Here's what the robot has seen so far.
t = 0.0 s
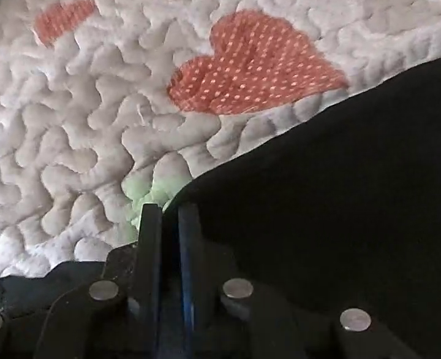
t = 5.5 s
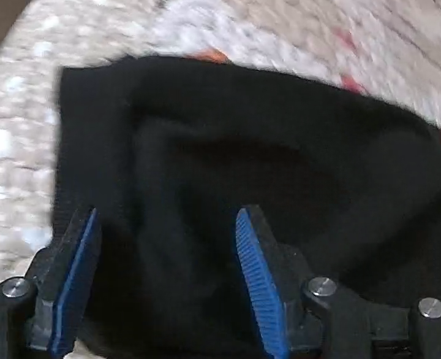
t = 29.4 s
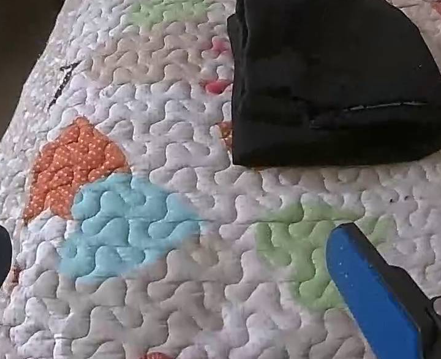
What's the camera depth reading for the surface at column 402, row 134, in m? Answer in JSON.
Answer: {"value_m": 0.270}
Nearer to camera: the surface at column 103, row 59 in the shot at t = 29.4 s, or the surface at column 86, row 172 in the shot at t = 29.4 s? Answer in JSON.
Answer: {"value": "surface at column 86, row 172 in the shot at t = 29.4 s"}
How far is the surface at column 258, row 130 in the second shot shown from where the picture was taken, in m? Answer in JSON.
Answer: {"value_m": 0.165}
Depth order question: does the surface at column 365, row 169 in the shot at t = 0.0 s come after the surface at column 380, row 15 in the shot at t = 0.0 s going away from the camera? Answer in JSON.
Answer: {"value": false}
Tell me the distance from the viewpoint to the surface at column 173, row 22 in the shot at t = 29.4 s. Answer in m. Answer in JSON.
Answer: {"value_m": 0.367}
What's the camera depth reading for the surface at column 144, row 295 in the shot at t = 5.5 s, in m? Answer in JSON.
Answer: {"value_m": 0.126}
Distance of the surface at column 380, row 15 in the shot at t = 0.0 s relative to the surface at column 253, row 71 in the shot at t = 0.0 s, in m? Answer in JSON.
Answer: {"value_m": 0.105}
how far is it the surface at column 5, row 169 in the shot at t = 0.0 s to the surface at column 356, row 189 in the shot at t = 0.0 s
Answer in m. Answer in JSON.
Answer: {"value_m": 0.176}
